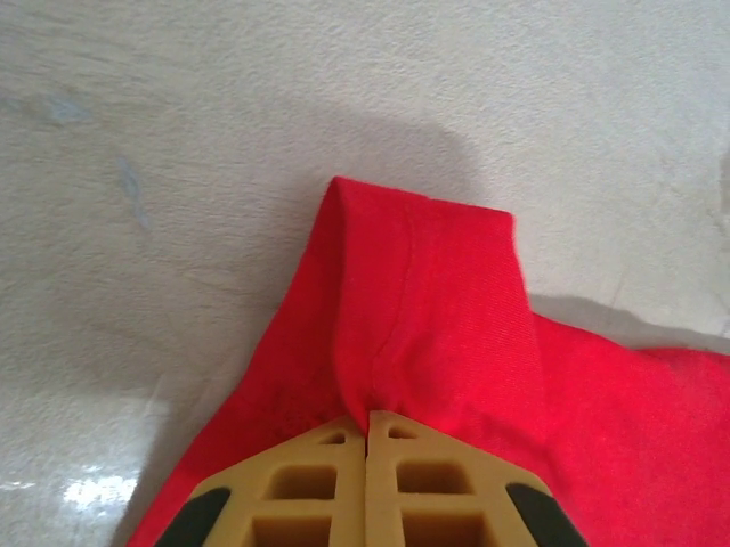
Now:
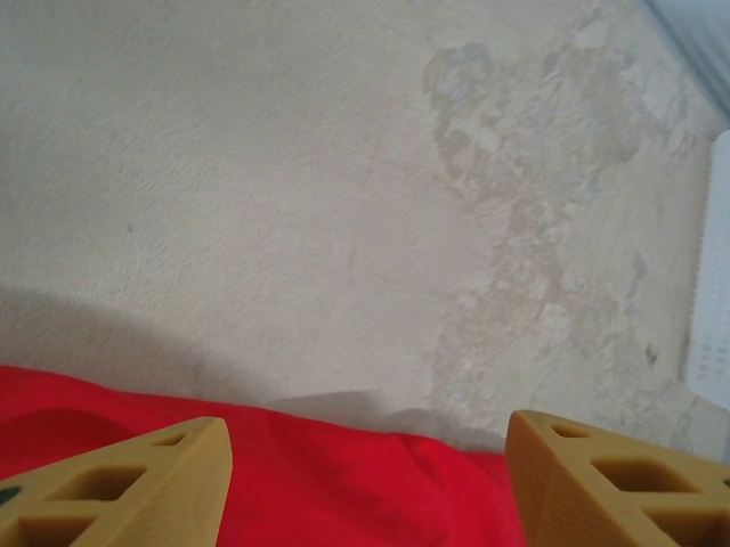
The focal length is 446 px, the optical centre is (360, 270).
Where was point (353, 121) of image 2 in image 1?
[657, 140]
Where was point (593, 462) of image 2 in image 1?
on the gripper
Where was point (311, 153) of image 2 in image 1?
[613, 175]
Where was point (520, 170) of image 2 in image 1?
out of view
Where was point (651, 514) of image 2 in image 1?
on the gripper
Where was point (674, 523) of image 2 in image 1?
on the gripper
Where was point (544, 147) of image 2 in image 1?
out of view
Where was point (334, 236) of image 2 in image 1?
[608, 271]
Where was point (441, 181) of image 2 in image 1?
[712, 215]
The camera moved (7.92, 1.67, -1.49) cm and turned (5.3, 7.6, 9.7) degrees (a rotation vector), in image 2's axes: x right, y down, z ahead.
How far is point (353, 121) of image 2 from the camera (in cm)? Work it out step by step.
Match in image 1: (657, 140)
Lens distortion: small
Without the rotation = (657, 140) rotated by (-5.3, -7.6, -9.7) degrees = (553, 152)
Disparity in x = 553 − 353 = 200 px
Pixels from centre = 553 − 360 = 193 px
Depth = (focal length × move right − pixels from centre × move ahead) / disparity = (446 × 7.92 − 193 × (-1.49)) / 200 = (3532.32 − (-287.57)) / 200 = 3819.89 / 200 = 19.1 cm
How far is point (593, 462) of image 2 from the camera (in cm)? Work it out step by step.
Match in image 1: it moves with the camera, so can't triangulate
Depth ≈ 6.9 cm
